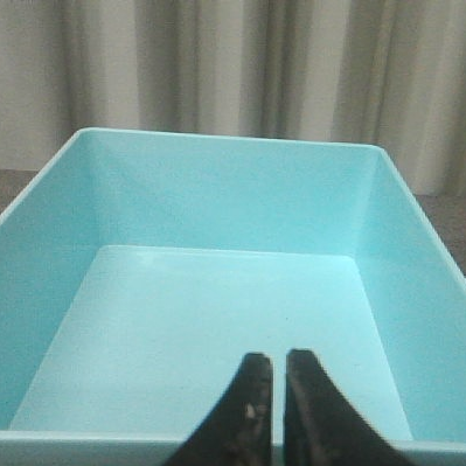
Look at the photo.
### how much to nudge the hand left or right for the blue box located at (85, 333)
123 mm left.

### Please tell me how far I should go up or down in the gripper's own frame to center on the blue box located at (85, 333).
109 mm down.

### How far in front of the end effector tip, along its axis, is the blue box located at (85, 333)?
Approximately 245 mm.

